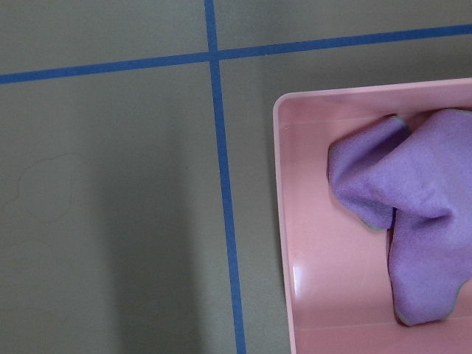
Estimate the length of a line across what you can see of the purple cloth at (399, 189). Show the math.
True size ≈ 21.1 cm
Edges: (399, 118), (399, 320)
Size in the image = 320 − 118 = 202 px
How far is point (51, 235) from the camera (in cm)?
37.5
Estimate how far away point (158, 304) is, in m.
0.372
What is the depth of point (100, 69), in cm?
37.0
